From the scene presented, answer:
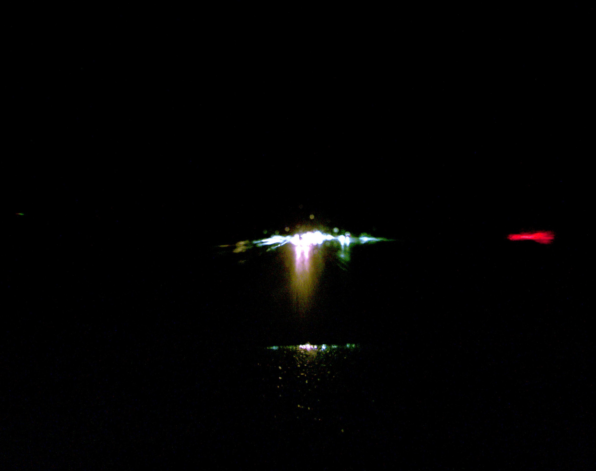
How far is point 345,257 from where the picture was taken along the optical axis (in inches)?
581

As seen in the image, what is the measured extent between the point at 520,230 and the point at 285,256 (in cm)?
2947

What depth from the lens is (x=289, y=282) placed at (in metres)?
7.70

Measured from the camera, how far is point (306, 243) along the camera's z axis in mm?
36242

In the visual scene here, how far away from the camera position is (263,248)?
1003 inches

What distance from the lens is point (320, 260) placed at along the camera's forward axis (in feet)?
45.5

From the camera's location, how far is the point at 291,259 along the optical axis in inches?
576

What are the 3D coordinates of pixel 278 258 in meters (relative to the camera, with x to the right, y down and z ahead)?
(-1.53, 1.55, 15.71)

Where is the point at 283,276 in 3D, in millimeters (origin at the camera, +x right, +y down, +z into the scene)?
(-647, 1607, 8819)

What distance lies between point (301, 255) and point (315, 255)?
1.23 metres

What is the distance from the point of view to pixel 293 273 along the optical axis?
932 cm

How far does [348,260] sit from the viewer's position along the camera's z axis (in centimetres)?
1327

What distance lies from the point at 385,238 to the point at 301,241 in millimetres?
14779

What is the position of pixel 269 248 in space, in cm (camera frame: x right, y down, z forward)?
(-433, 165, 3089)

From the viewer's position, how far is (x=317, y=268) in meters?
10.4
